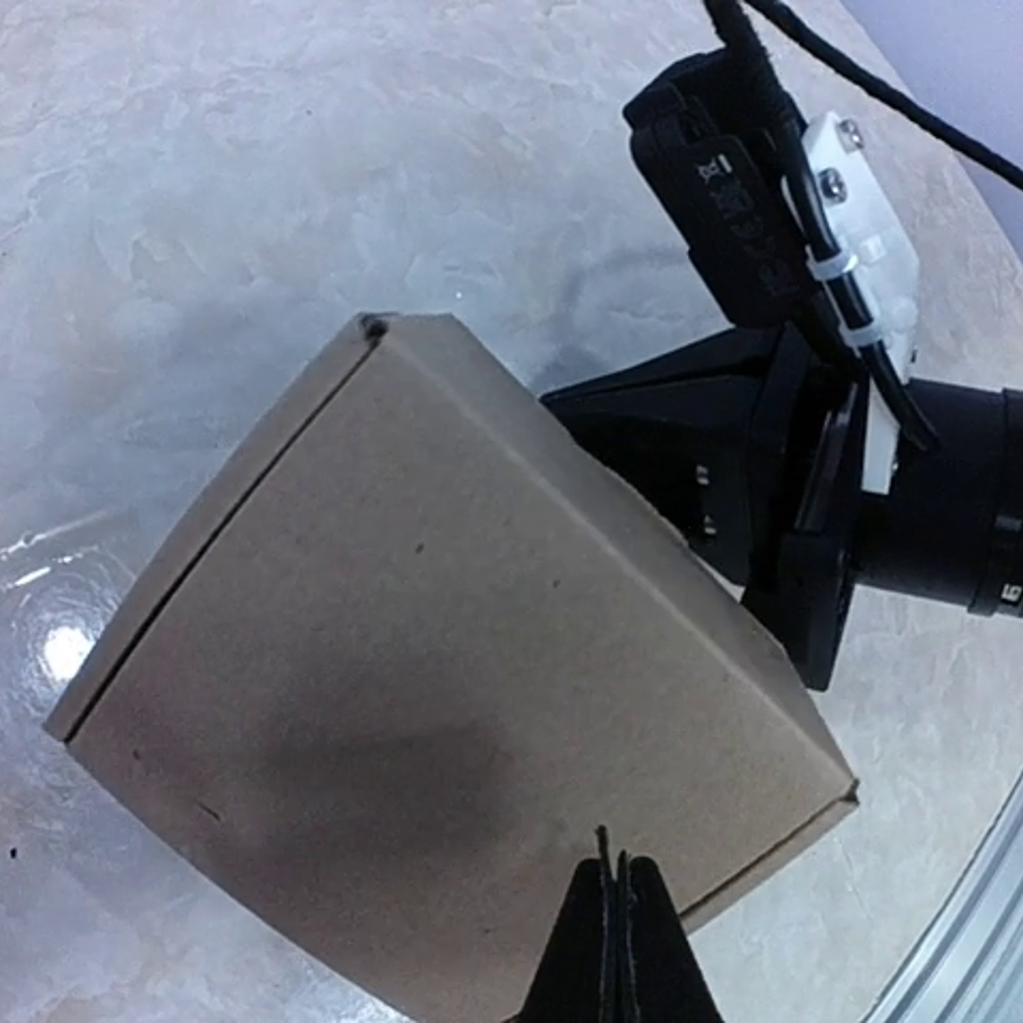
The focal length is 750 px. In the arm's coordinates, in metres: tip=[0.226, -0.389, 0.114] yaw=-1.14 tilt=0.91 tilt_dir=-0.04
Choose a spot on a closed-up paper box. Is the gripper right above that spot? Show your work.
Closed-up paper box: pixel (455, 704)
Spot straight below the gripper: (555, 869)
Error right in the picture: about -0.019 m
Error up in the picture: about 0.026 m
Picture right, in the arm's axes = (cos(yaw), sin(yaw)) = (cos(-1.14), sin(-1.14)) = (0.418, -0.909)
Picture up, in the arm's axes = (-sin(yaw), cos(yaw)) = (0.909, 0.418)
Move = error right * picture right + error up * picture up = -0.019 * (0.418, -0.909) + 0.026 * (0.909, 0.418) = (0.016, 0.028) m
Goal = tip + move = (0.226, -0.389) + (0.016, 0.028) = (0.242, -0.361) m
Distance to move = sqrt(0.016^2 + 0.028^2) = 0.032 m
Lined up (within 0.02 m)? 0.032 >= 0.02, so no
